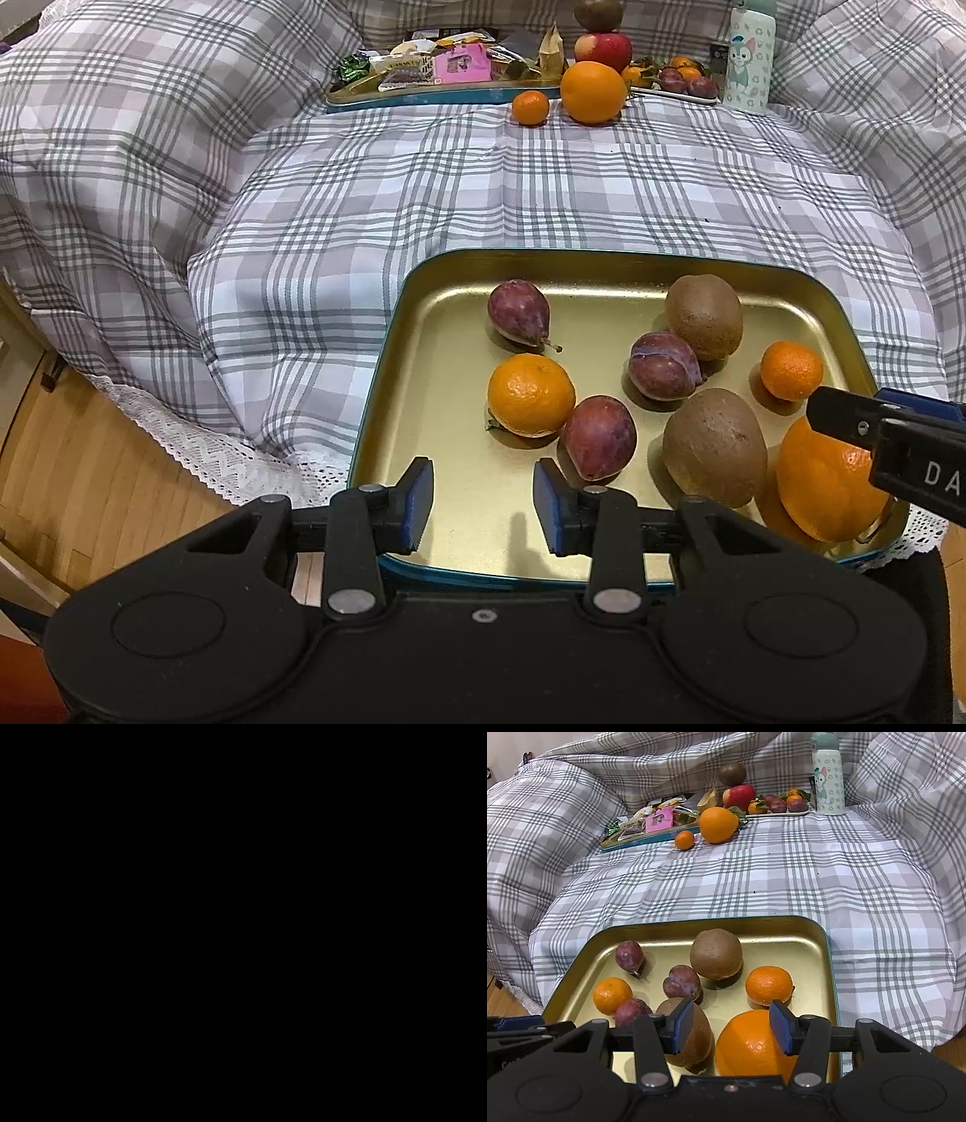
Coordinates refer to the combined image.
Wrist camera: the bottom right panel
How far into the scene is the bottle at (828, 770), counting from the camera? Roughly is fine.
44 centimeters
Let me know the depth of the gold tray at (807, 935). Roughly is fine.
28 centimeters
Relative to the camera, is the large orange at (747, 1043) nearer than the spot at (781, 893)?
yes
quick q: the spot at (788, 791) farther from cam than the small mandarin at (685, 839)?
yes
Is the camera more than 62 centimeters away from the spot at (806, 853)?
no
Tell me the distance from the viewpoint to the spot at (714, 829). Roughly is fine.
45 centimeters
